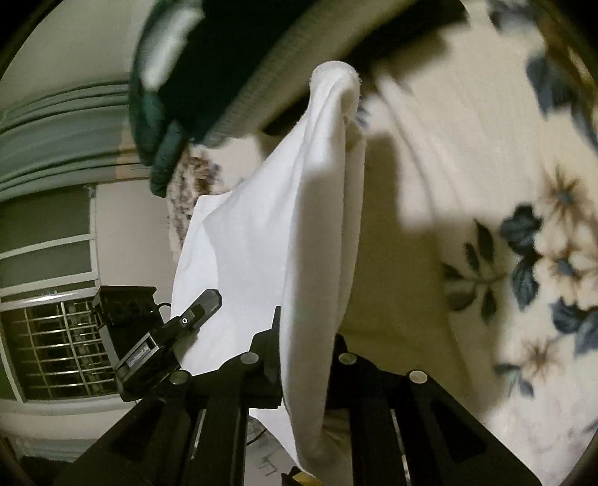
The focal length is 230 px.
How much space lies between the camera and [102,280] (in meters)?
0.908

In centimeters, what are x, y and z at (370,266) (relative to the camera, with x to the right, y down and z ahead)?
(5.6, 0.9, 16.0)

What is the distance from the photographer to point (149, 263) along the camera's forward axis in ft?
3.656

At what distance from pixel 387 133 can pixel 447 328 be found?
0.143m

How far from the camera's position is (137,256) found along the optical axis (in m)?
1.082

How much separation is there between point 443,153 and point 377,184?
55 mm

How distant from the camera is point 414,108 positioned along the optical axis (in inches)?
4.70

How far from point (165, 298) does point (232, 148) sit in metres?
1.052

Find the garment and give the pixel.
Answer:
(261,243)

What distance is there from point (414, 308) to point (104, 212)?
149.5 centimetres

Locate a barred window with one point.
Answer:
(48, 348)

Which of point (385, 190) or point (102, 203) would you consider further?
point (102, 203)

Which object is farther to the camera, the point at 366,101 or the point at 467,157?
the point at 366,101

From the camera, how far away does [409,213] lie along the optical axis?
13.8 cm

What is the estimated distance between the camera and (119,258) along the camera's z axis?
3.316 ft

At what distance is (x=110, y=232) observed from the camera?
999mm

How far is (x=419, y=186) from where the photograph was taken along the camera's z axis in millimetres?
131

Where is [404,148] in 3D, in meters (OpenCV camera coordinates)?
(0.077, -0.074, 0.135)

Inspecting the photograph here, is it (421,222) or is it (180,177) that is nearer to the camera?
(421,222)
